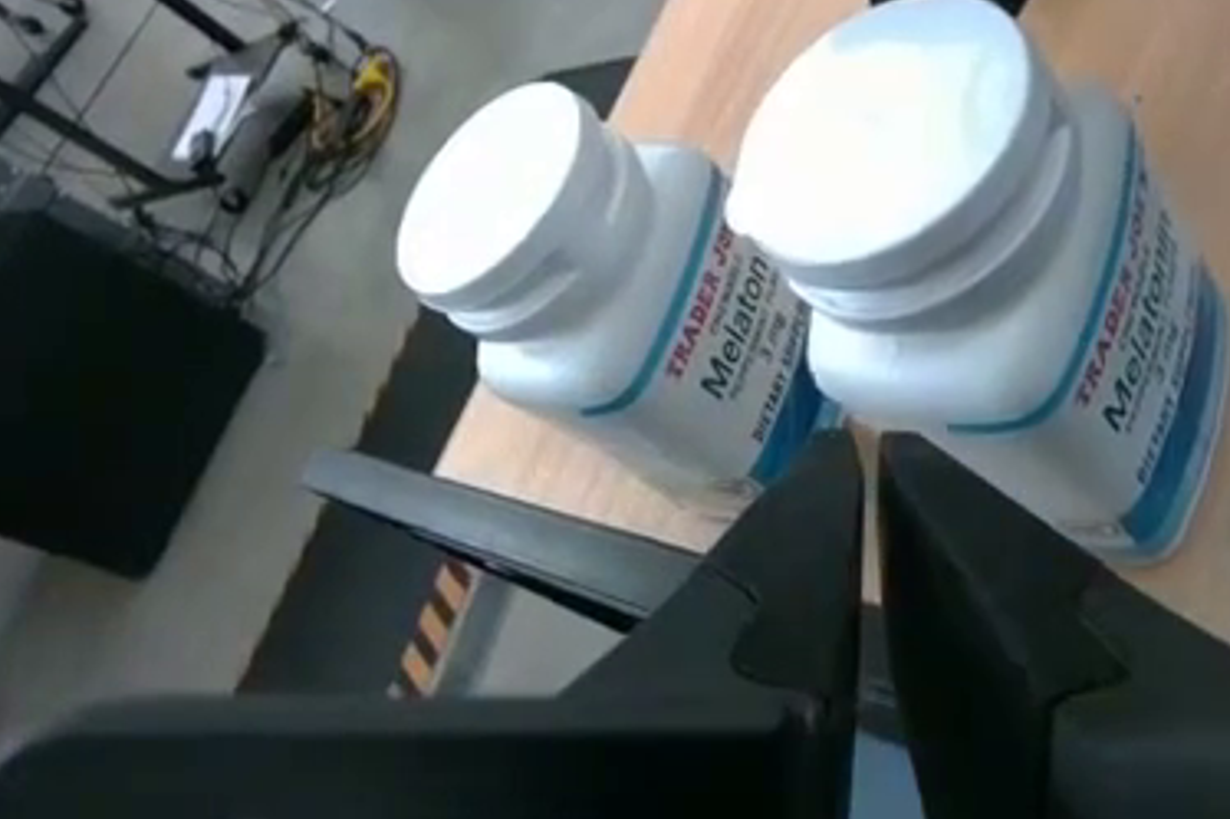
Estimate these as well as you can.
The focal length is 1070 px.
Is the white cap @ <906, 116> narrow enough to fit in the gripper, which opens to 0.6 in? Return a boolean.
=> false
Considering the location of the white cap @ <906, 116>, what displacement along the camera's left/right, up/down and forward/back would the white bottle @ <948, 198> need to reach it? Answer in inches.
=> 0.1 in to the left; 0.4 in up; 0.4 in forward
